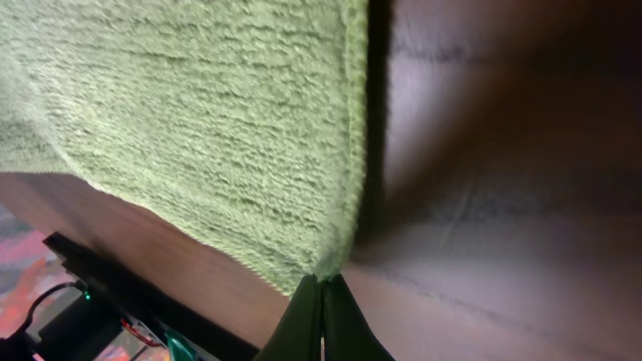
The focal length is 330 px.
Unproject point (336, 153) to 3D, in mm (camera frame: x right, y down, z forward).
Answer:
(4, -6, 72)

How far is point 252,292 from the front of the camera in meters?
0.171

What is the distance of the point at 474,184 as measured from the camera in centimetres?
6.0

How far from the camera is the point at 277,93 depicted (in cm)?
7.0

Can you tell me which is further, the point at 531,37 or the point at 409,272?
the point at 409,272

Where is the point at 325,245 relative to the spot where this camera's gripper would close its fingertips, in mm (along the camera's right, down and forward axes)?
(2, -16, -1)

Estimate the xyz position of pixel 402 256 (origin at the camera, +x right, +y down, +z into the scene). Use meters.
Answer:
(0.022, 0.020, 0.084)

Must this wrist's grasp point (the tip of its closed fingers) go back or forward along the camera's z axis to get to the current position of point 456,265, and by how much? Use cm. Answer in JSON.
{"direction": "back", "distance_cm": 1.9}

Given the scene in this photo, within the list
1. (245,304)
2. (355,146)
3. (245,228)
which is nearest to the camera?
(355,146)

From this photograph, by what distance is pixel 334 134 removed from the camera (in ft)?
0.225

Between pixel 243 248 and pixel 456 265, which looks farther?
pixel 243 248

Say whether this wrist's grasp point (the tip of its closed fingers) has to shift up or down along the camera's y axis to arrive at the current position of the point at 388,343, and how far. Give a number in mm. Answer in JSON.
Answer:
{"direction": "down", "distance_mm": 27}

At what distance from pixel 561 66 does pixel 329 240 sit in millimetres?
65

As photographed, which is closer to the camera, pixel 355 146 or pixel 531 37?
pixel 531 37

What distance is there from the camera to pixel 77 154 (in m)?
0.156

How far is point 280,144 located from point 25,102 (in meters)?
0.160

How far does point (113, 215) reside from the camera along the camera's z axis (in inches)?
9.06

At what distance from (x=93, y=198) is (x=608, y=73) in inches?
10.91

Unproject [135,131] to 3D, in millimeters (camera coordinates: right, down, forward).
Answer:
(-65, -17, 115)

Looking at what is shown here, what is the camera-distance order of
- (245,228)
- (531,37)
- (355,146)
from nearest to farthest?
(531,37) < (355,146) < (245,228)

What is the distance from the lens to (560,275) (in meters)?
0.062

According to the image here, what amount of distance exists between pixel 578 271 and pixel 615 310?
11mm

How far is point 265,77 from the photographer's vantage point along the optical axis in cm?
6.9

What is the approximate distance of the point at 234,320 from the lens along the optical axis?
22.9cm

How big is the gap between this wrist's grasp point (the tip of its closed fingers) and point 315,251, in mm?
14

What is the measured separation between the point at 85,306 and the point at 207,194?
1.183 ft

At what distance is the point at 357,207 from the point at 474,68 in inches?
1.61
